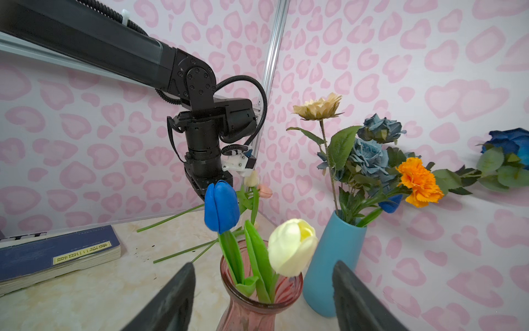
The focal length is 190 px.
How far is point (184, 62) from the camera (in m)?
0.26
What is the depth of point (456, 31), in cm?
39.5
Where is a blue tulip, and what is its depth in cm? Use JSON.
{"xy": [221, 205], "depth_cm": 15.8}
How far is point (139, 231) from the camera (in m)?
0.53
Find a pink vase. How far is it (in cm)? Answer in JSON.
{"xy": [248, 315], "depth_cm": 18.9}
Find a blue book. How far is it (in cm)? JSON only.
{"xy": [61, 254], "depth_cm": 39.3}
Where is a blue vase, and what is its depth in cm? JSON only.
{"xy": [342, 237], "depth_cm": 38.3}
